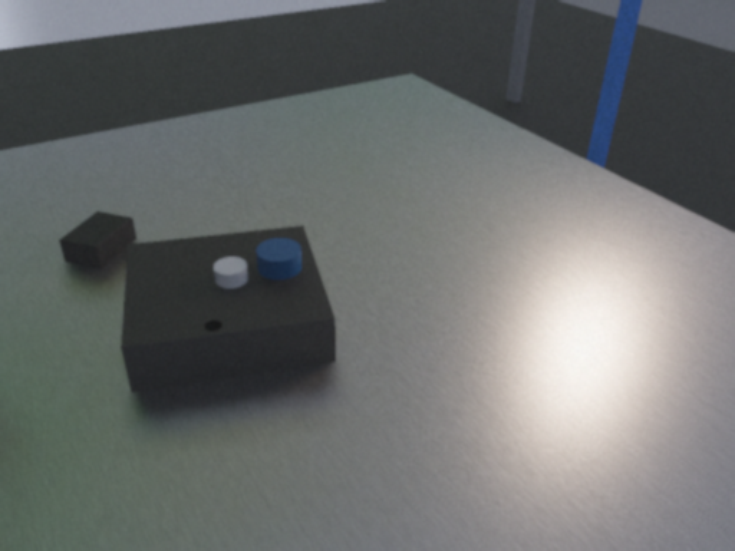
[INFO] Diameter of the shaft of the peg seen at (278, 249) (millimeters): 49
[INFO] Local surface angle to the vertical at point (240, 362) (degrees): 0
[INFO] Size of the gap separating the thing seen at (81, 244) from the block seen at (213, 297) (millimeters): 60
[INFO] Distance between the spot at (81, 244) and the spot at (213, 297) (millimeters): 240
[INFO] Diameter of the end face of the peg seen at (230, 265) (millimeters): 35
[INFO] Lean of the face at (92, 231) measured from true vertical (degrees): 90
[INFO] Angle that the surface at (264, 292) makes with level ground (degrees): 0
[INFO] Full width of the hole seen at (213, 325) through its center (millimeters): 18
